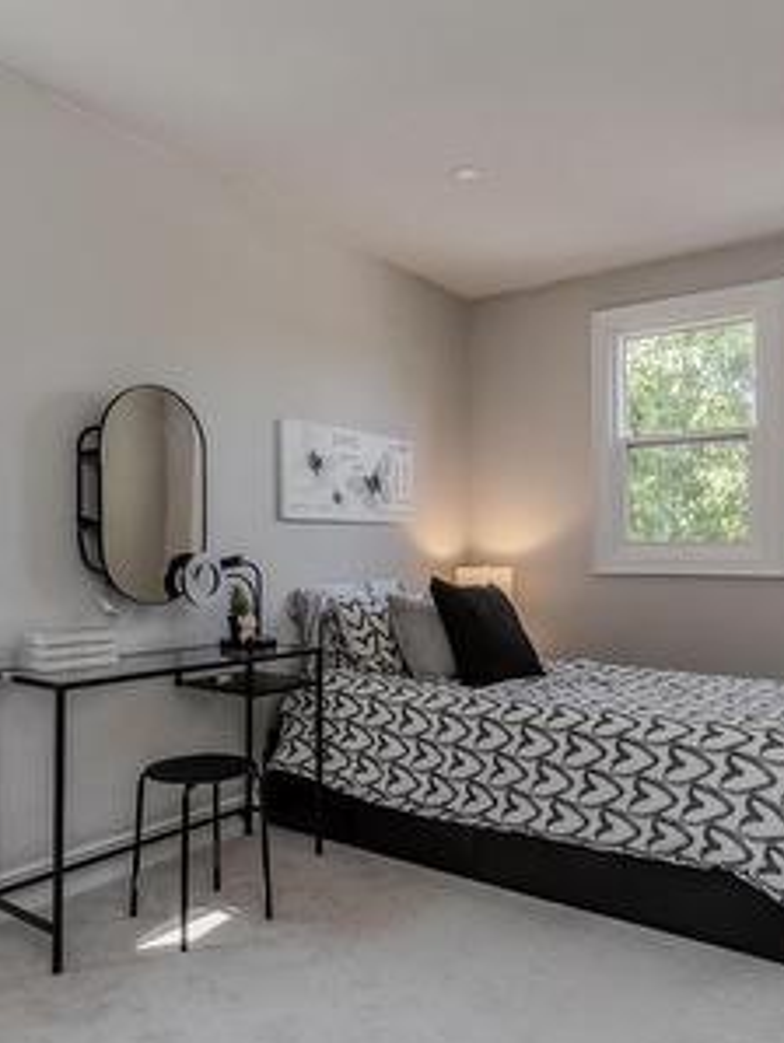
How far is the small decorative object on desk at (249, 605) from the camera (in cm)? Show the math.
Endpoints: (238, 554), (252, 647)
Actual span ~ 35.1 cm
Apparent span = sqrt((252 - 238)**2 + (647 - 554)**2) = 94 px
Focal length ~ 870 px
Distance = focal length * actual span / apparent span = 870 * 35.1 / 94 = 324.9 cm
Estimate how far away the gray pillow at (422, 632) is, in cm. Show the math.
Endpoints: (408, 596), (432, 679)
Actual span ~ 33.9 cm
Apparent span = sqrt((432 - 408)**2 + (679 - 596)**2) = 86 px
Distance = focal length * actual span / apparent span = 870 * 33.9 / 86 = 342.9 cm
